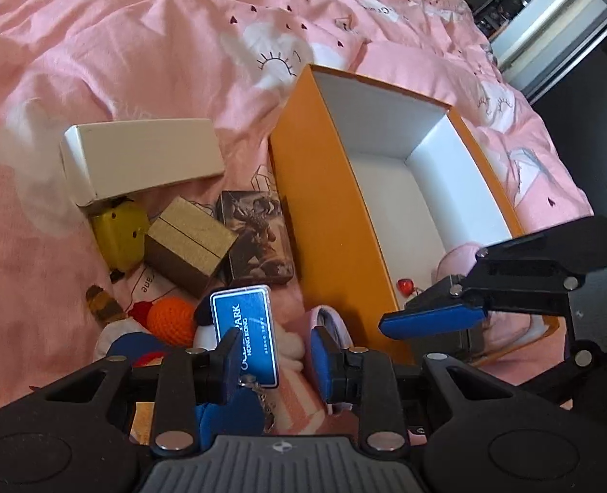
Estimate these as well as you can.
Operator: The spot at pixel (x=403, y=225) is it farther from camera than the spot at pixel (x=223, y=296)? Yes or no?
Robot: Yes.
Operator: The spot at pixel (x=118, y=147) is it farther from camera than the spot at pixel (x=436, y=5)? Yes or no?
Robot: No.
Operator: Between the spot at pixel (x=232, y=46) and the spot at pixel (x=395, y=81), which is at greater depth?
Robot: The spot at pixel (x=395, y=81).
Operator: I'd like the distance from the camera to the spot at pixel (x=356, y=314).
Robot: About 25.0 cm.
Operator: Can you measure the spot at pixel (x=223, y=296) to the spot at pixel (x=395, y=81)?
Robot: About 45.7 cm.
